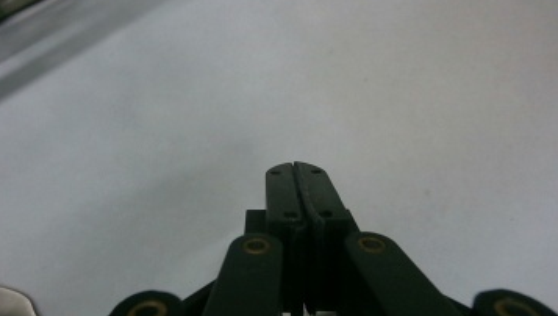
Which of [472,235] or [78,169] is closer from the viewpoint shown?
[78,169]

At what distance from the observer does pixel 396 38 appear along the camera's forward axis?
0.162m

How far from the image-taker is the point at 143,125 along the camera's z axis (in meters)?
0.128

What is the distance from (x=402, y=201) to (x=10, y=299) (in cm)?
14.9

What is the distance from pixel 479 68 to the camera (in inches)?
6.61

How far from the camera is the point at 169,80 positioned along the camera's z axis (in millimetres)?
134

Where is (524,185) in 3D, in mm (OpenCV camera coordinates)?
(113, 13, 159)

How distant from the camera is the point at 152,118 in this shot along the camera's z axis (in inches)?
5.11

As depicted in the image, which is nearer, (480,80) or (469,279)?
(469,279)

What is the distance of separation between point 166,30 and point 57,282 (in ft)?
0.338

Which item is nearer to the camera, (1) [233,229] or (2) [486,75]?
(1) [233,229]

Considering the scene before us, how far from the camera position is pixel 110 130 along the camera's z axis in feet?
0.411

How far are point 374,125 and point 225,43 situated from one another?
7.3 cm

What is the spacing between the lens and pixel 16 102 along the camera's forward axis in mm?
120

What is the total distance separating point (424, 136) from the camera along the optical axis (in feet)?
0.504

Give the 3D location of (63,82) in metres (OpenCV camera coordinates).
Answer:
(-0.082, -0.029, 0.125)

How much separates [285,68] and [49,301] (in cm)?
12.4

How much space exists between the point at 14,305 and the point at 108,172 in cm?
5.2

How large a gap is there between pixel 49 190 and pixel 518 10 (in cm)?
23.2

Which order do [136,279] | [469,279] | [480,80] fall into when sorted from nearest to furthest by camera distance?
1. [136,279]
2. [469,279]
3. [480,80]

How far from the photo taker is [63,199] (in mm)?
117

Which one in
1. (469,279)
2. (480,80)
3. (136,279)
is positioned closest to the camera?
(136,279)

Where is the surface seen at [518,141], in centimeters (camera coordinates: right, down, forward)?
(11.3, -0.8, 16.4)
